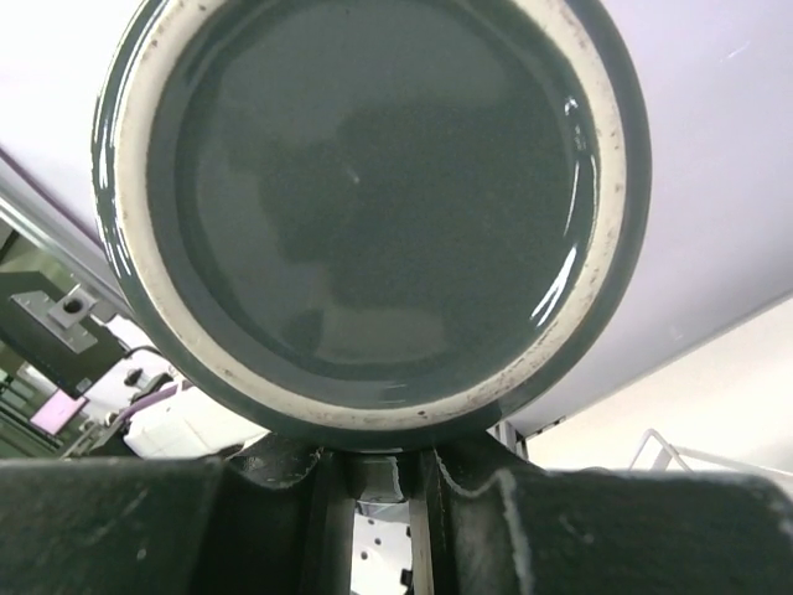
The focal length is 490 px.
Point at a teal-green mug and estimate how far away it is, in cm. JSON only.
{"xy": [373, 205], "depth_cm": 6.7}
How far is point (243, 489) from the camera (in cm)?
3.7
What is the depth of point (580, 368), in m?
0.695
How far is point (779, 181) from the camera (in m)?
0.540
